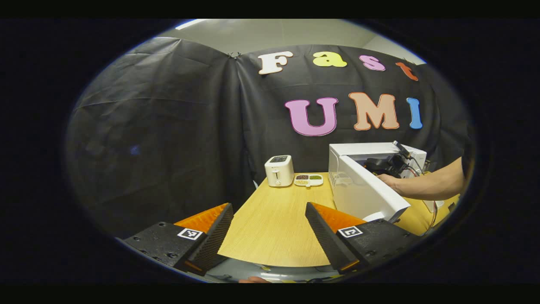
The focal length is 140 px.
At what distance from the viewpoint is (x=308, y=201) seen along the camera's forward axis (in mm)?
524

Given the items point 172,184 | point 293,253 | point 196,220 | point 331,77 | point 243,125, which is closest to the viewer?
point 196,220

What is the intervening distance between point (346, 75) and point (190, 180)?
1110 mm

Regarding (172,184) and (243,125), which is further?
(243,125)

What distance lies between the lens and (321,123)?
76.1 centimetres

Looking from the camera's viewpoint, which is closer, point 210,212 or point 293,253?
point 210,212

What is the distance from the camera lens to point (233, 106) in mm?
837

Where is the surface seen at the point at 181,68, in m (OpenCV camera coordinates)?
(-0.473, -0.508, 0.488)

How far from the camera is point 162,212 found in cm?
42.3

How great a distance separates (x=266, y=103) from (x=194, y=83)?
0.463 meters

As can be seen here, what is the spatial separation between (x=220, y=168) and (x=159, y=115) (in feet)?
1.553

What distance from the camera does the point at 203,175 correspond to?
0.660m

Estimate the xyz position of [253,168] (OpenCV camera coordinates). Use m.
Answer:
(-0.122, 0.137, 0.985)

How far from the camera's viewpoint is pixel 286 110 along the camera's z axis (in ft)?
2.617

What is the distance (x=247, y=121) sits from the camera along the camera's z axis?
2.917 feet

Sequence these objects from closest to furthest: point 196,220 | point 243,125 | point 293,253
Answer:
point 196,220, point 293,253, point 243,125

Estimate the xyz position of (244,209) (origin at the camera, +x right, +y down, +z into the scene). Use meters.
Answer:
(-0.105, 0.263, 0.508)

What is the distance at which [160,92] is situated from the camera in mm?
424

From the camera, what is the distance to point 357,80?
0.609 meters

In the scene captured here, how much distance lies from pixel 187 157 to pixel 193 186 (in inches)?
6.64

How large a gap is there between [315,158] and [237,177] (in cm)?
53.3

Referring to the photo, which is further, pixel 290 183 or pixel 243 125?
pixel 243 125

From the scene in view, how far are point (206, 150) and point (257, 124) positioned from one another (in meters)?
0.377
